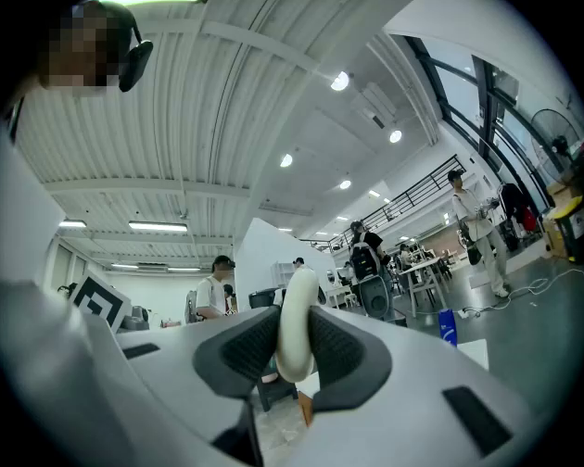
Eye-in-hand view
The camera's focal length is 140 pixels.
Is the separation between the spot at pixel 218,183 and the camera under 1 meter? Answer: no
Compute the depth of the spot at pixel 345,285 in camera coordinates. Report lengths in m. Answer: 5.05 meters
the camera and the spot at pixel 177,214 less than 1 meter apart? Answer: no
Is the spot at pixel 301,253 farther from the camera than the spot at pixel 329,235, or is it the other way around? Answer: the spot at pixel 329,235
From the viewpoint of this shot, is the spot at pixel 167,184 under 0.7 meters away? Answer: no
